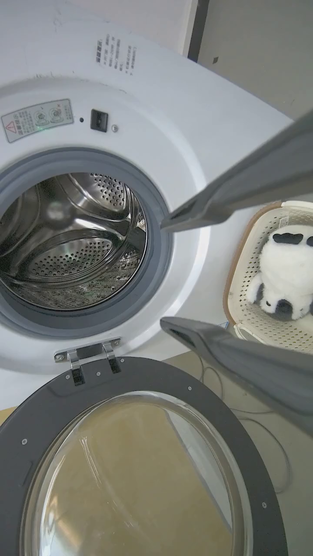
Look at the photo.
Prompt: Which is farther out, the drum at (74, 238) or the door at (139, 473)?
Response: drum

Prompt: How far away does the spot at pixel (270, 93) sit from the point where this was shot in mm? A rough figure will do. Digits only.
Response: 534

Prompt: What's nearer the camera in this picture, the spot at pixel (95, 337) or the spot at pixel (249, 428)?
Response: spot at pixel (95, 337)

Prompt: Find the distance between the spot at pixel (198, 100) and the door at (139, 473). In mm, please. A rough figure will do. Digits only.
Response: 564

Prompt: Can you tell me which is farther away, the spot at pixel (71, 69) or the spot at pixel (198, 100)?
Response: spot at pixel (198, 100)

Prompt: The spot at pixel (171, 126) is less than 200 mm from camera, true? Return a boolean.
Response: False

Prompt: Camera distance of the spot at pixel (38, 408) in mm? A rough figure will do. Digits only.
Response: 335

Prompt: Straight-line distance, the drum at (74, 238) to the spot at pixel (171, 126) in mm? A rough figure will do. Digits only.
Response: 493

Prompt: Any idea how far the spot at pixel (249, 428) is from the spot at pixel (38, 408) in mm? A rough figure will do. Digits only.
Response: 688

